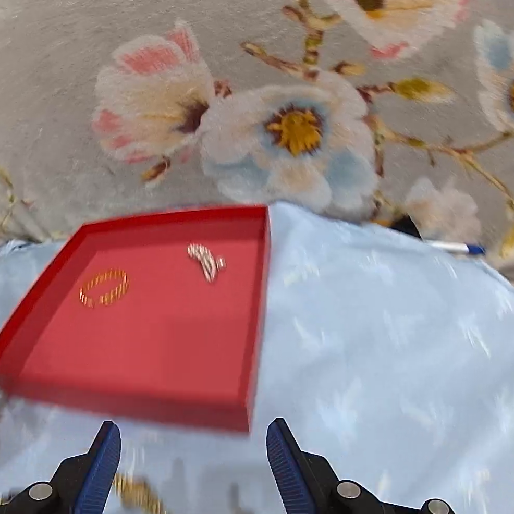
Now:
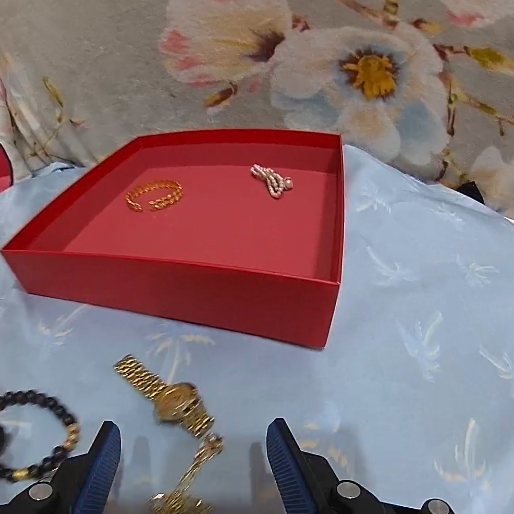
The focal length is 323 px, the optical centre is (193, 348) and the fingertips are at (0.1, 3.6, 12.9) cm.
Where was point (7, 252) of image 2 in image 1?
out of view
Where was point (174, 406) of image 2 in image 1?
[136, 496]
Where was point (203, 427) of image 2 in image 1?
[159, 509]
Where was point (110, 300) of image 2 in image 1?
[75, 401]
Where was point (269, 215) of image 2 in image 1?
[205, 301]
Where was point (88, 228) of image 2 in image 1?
[49, 327]
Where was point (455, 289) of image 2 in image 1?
[380, 349]
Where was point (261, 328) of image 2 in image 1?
[198, 421]
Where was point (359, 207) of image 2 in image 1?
[287, 279]
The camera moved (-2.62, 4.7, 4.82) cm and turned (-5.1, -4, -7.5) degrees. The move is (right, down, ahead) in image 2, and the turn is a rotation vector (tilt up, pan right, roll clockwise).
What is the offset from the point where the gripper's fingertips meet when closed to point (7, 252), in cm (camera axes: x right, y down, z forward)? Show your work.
Same point in image 1: out of view, so can't triangulate
Depth: about 21.0 cm
Right of the camera: about -14.2 cm
Down from the camera: about -7.3 cm
From the fingertips = (right, down, depth) - fingertips = (-14.2, -7.3, 21.0) - (0.1, 3.6, 12.9) = (-14.3, -10.9, 8.1) cm
If I closed now, would that point be between the fingertips? no
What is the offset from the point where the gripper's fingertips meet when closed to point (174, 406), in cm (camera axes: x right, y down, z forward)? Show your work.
Same point in image 1: (136, 496)
Lens distortion: too large to triangulate
Depth: about 15.0 cm
Right of the camera = (x - centre x) * depth / focal length = (174 - 193) * 15.0 / 323 = -0.9 cm
Down from the camera = (y - centre y) * depth / focal length = (406 - 348) * 15.0 / 323 = 2.7 cm
From the fingertips = (right, down, depth) - fingertips = (-0.9, 2.7, 15.0) - (0.1, 3.6, 12.9) = (-1.0, -0.9, 2.1) cm
If I closed now, would that point be between the fingertips? no
